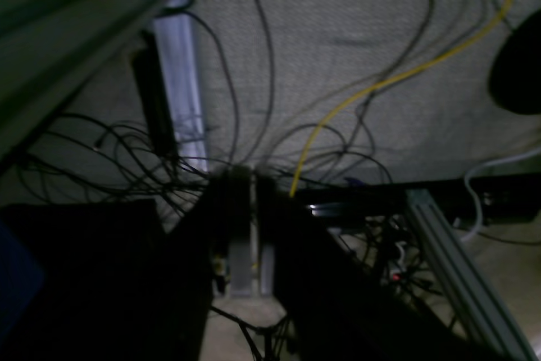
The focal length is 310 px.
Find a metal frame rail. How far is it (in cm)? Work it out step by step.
Location: (457, 270)
Opposite edges: (456, 313), (493, 290)
Size in the image = √((493 - 456)² + (313 - 290)²) = 44 px
Real size ≈ 7.4 cm
Depth = focal length × real size / size in the image = 310 × 7.4 / 44 = 52.1 cm
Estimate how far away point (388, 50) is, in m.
0.515
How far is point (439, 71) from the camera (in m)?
0.540
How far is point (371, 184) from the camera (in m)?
0.737
